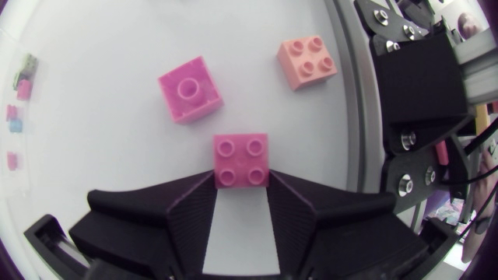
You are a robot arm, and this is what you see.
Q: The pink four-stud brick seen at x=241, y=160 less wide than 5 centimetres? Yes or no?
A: Yes.
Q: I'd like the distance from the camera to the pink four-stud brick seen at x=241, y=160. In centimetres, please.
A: The pink four-stud brick seen at x=241, y=160 sits about 10 centimetres away.
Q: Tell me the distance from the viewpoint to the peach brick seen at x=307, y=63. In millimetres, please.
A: The camera is 103 millimetres from the peach brick seen at x=307, y=63.
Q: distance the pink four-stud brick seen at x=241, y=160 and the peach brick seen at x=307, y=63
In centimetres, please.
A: Looks like 7 centimetres.
